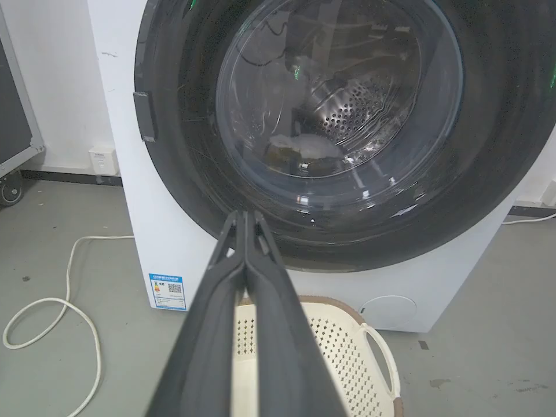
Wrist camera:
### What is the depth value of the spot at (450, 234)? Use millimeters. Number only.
418

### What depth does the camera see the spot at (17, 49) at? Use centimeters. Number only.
79.2

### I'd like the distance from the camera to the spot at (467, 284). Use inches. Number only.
31.9

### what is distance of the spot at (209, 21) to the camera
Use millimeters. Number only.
306

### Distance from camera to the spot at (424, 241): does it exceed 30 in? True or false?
false

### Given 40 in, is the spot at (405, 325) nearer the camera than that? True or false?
true

